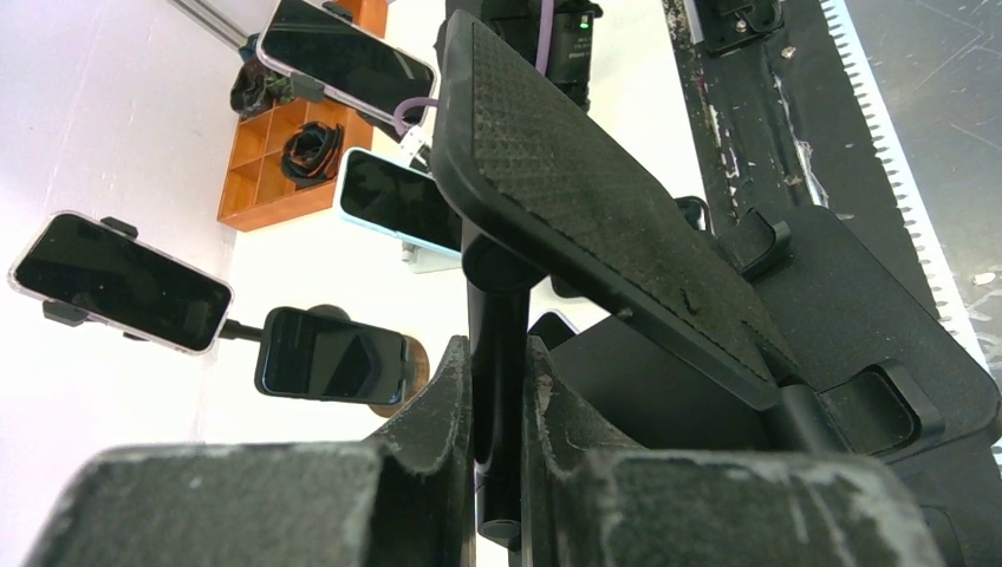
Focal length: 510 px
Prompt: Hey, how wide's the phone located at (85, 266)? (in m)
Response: 0.071 m.

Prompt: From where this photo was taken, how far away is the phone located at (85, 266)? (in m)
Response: 0.408 m.

